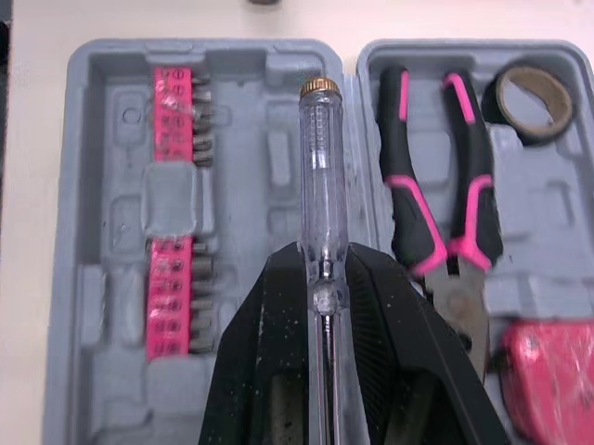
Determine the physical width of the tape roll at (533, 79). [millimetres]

43

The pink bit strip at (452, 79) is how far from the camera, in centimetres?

17.4

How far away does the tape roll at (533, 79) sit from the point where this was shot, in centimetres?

18.4

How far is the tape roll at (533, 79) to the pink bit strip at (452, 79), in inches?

1.8

